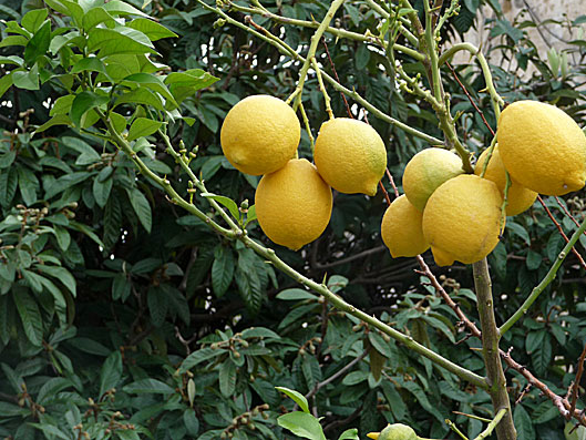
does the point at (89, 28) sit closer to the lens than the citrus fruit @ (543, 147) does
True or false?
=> false
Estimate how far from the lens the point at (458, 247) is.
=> That's 80.6 centimeters.
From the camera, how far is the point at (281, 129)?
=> Its depth is about 83.4 centimeters.
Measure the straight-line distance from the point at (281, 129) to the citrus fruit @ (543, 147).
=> ~21.9 centimeters
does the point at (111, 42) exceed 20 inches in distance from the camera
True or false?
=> true
